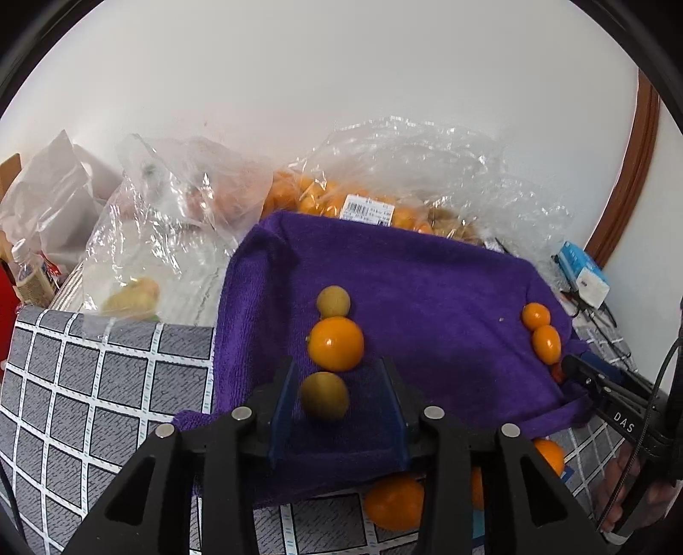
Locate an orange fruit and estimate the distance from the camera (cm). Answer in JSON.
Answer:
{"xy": [335, 343], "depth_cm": 14.7}

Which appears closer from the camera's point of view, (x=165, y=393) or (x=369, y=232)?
(x=165, y=393)

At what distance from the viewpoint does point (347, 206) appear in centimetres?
28.8

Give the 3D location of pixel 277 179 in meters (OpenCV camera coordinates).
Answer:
(-0.074, -0.145, 0.296)

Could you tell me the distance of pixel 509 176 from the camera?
31.6cm

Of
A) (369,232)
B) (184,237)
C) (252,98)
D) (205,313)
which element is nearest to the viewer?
(205,313)

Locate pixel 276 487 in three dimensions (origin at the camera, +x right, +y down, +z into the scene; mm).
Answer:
(-24, 75, 81)

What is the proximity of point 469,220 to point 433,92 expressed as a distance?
0.646 feet

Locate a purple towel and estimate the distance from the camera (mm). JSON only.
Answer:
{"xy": [427, 294], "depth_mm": 237}

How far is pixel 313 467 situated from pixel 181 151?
28.1cm

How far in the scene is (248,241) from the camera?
0.167 meters

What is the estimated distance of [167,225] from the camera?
0.626ft

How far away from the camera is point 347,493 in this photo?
111mm

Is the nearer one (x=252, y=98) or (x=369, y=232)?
(x=369, y=232)

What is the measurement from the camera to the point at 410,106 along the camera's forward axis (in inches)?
11.40

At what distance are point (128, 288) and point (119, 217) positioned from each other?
6.6 cm

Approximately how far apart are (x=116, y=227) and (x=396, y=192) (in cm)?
31.9

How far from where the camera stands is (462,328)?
0.213m

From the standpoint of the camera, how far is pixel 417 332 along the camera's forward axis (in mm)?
199

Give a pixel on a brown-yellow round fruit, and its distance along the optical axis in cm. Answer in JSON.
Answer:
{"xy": [324, 394], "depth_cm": 12.4}

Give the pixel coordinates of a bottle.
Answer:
(29, 278)
